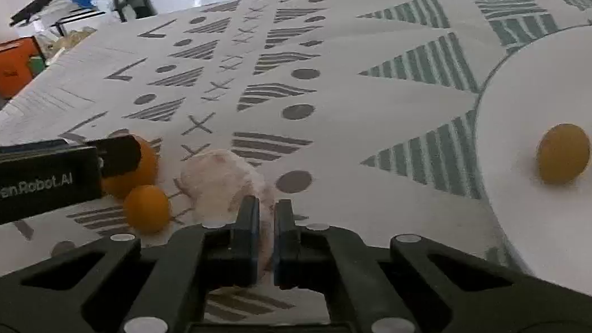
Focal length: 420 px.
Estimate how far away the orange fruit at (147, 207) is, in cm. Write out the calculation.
Real span ≈ 2.5 cm
Endpoints: (142, 186), (153, 233)
Span in pixels = sqrt((153 - 142)^2 + (233 - 186)^2) = 48 px
Distance from the camera = focal length * real span / span in pixels = 420 * 2.5 / 48 = 21.9 cm
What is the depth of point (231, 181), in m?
0.157
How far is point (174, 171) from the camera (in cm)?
24.4
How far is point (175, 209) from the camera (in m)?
0.219
